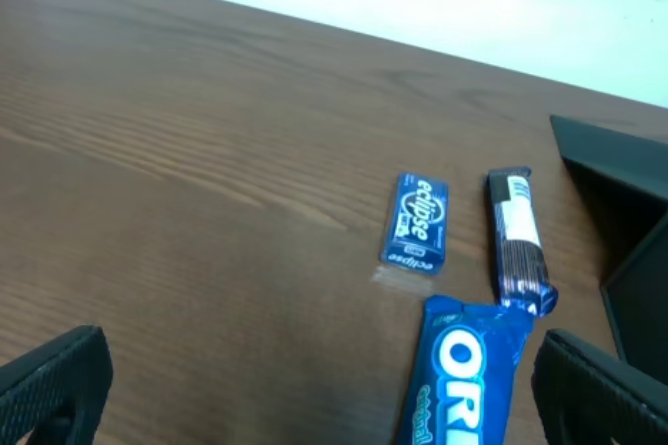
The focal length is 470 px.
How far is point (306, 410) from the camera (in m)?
0.230
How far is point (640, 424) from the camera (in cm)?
6.5
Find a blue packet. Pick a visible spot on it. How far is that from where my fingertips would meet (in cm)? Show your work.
Where the fingertips would meet: pixel (314, 353), depth ~ 9.5 cm
Blue packet: pixel (473, 335), depth ~ 23.4 cm
Ahead = object depth - fingertip depth = 23.4 - 9.5 = 13.9 cm
Right of the fingertips ~ 7.9 cm
Down from the fingertips ~ 4.0 cm
Total distance = sqrt(ahead**2 + right**2 + down**2) = sqrt(13.9**2 + 7.9**2 + 4.0**2) = 16.5 cm
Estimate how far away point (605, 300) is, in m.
0.313
